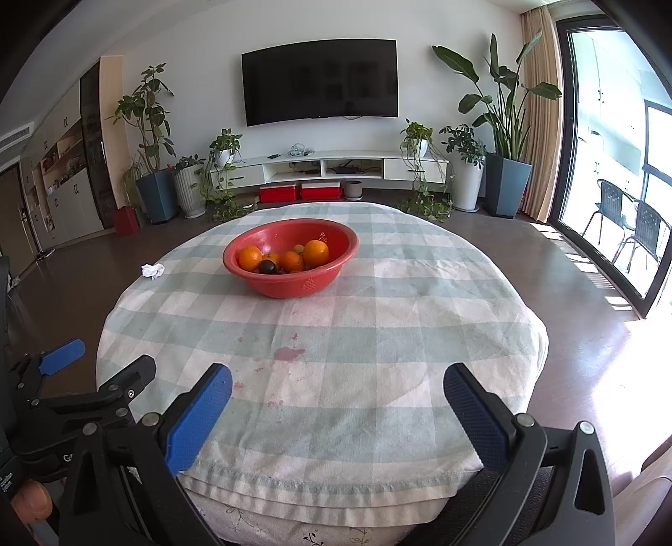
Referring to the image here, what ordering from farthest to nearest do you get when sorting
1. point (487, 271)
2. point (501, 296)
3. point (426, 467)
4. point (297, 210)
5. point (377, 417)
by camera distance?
point (297, 210) → point (487, 271) → point (501, 296) → point (377, 417) → point (426, 467)

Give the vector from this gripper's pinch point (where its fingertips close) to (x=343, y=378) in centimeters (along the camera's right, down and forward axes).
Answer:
(0.6, 4.9, 11.7)

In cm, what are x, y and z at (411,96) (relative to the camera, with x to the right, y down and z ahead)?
(63.9, -167.3, 167.4)

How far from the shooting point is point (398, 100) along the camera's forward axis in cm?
170.5

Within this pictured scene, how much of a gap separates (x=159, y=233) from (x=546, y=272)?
3102 mm

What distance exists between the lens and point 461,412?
0.289 ft

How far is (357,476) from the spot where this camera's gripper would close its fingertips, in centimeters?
11.3

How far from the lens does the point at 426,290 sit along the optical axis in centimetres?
34.9

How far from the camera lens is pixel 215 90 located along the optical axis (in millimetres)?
1666

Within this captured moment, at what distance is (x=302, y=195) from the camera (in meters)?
2.164

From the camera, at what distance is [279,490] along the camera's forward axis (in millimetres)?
151

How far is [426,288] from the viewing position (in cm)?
35.4

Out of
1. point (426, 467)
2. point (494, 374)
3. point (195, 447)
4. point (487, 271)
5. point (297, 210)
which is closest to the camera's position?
point (195, 447)

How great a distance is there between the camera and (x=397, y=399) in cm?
22.0

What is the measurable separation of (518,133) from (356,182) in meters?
1.522

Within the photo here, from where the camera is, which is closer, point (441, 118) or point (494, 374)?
point (494, 374)

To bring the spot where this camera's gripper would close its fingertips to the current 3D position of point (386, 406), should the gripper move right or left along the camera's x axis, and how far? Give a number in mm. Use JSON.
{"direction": "right", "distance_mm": 44}

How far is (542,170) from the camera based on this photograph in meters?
1.595

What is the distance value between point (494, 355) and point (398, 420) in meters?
0.139

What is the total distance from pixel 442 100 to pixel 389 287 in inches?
89.09

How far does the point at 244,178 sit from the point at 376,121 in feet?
4.113

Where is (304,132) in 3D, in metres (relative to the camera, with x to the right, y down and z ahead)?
(-0.287, -1.432, 1.984)

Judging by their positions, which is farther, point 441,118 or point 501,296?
point 441,118

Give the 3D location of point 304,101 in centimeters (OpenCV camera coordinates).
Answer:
(-27.8, -162.7, 176.2)

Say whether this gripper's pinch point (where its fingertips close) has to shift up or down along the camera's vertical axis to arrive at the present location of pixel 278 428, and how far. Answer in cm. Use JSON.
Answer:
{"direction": "down", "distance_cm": 8.3}

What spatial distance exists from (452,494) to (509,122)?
2.386m

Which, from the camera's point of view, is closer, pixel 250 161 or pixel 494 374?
pixel 494 374
